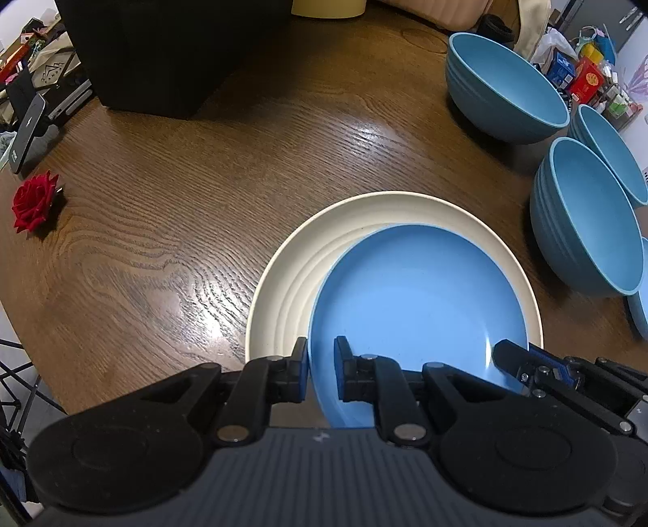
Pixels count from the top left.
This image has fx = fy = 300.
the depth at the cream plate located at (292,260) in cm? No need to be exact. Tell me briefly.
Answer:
17 centimetres.
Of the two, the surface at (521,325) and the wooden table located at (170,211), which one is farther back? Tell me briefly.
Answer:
The wooden table located at (170,211), by depth.
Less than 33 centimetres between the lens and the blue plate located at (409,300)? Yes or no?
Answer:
Yes.
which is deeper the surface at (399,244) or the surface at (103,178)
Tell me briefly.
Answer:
The surface at (103,178).
